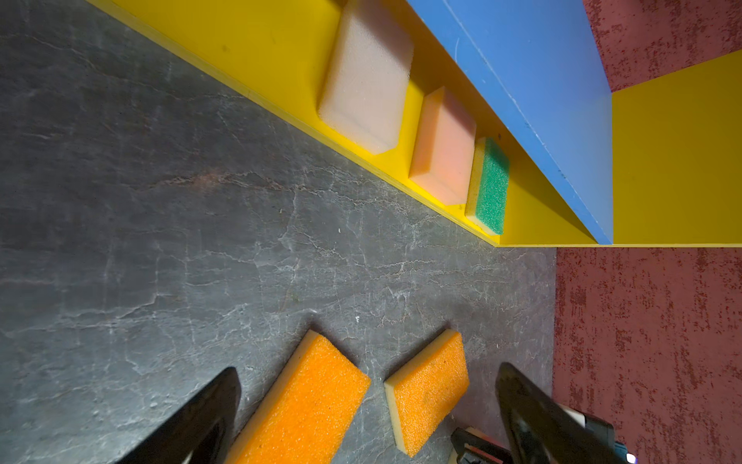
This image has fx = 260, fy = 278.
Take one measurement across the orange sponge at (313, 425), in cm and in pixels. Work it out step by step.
Real size ≈ 7.0 cm
Edge pixels: (266, 394), (340, 443)
Size in pixels = √((340 − 266)² + (443 − 394)²) = 89 px
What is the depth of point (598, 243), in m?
0.316
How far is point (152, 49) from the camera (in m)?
0.160
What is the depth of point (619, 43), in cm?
41.1
